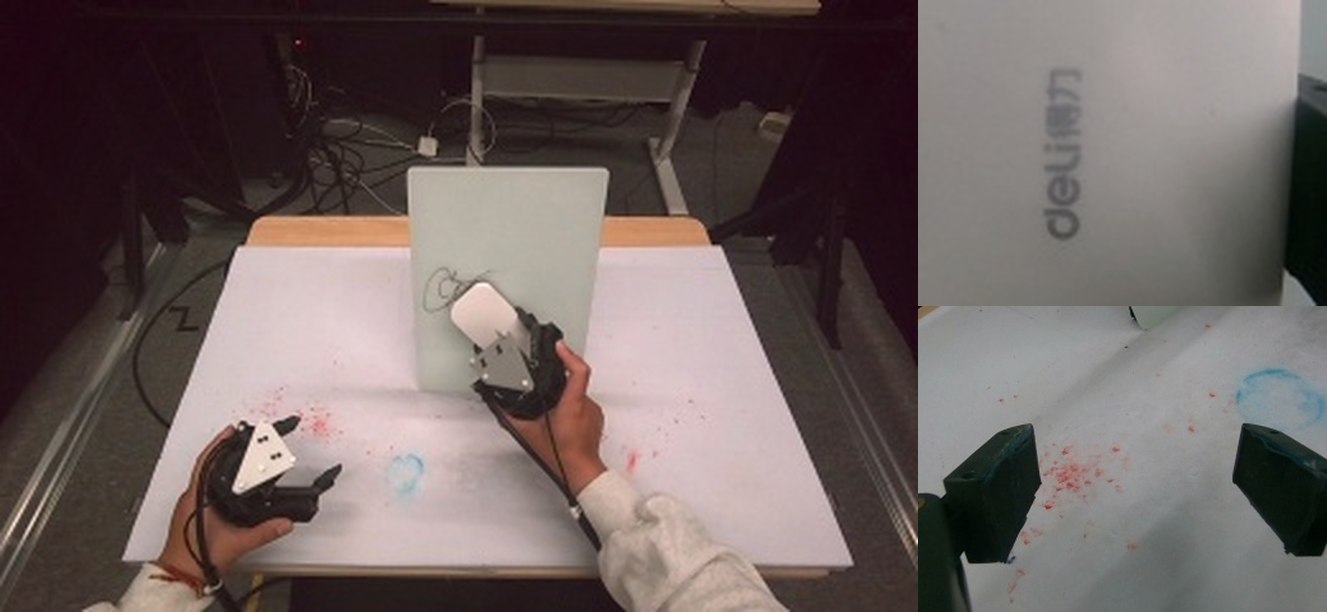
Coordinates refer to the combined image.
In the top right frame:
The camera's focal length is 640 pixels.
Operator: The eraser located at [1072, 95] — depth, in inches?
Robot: 3.4
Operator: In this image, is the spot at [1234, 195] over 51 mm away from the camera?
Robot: yes
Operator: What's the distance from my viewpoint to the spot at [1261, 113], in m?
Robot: 0.092
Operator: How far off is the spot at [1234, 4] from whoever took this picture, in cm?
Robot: 9.0
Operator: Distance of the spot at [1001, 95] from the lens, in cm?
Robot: 8.6
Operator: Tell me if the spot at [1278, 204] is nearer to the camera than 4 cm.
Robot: no
